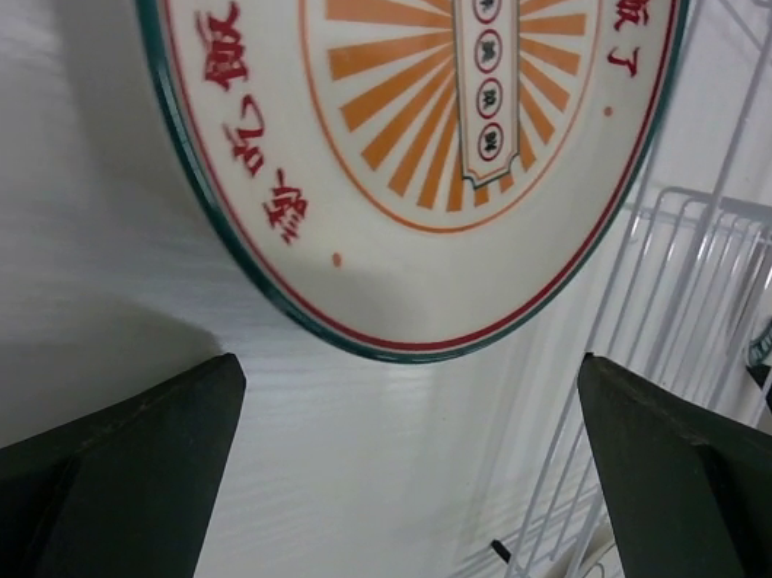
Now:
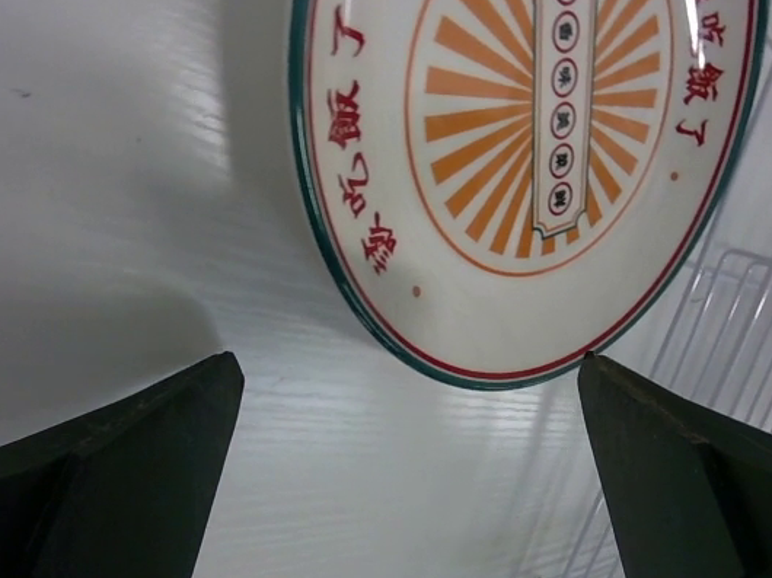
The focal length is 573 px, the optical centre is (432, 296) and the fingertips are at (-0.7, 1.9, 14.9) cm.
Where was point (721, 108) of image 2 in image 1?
[653, 33]
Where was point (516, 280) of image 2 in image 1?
[449, 236]
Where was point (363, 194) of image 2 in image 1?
[260, 147]
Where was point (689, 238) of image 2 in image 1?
[626, 178]
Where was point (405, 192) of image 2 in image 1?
[312, 143]
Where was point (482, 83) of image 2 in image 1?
[393, 7]
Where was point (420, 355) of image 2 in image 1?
[348, 334]
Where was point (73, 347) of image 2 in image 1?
out of view
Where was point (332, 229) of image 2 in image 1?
[223, 194]
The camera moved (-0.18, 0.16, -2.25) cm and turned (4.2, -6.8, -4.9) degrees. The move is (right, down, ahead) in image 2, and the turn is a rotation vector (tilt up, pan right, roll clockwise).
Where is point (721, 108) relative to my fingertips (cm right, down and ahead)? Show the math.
Same point in image 1: (653, 33)
Lens distortion: small
Without the rotation = (653, 33) rotated by (-4.2, 6.8, 4.9) degrees = (748, 92)
Disparity in x = 748 - 721 = 27 px
Pixels from centre = 748 - 432 = 316 px
Depth = (focal length * move right - pixels from centre * move ahead) / disparity = (573 * (-0.18) - 316 * (-2.25)) / 27 = (-103.14 - (-711)) / 27 = 607.86 / 27 = 22.5 cm
Right of the camera: about 11.5 cm
Down from the camera: about -7.5 cm
From the fingertips = (right, down, depth) - fingertips = (11.5, -7.5, 22.5) - (-0.7, 1.9, 14.9) = (12.2, -9.4, 7.6) cm
Between the fingers? no
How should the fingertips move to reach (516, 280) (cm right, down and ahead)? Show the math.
Same point in image 1: (449, 236)
Lens distortion: small
Without the rotation = (449, 236) rotated by (-4.2, 6.8, 4.9) degrees = (521, 282)
Disparity in x = 521 - 516 = 5 px, too small to triangulate
Depth by eye: about 21.2 cm
Right of the camera = (x - centre x) * depth / focal length = (516 - 432) * 21.2 / 573 = 3.1 cm
Down from the camera = (y - centre y) * depth / focal length = (280 - 296) * 21.2 / 573 = -0.6 cm
From the fingertips = (right, down, depth) - fingertips = (3.1, -0.6, 21.2) - (-0.7, 1.9, 14.9) = (3.8, -2.5, 6.3) cm
Between the fingers? no
